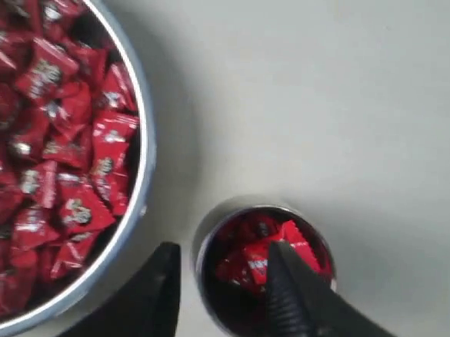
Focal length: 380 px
the bowl at x=100, y=22 relative to the jaws, all three axes please -> It's 7.0 centimeters to the left, 7.4 centimeters up and 13.3 centimeters forward.
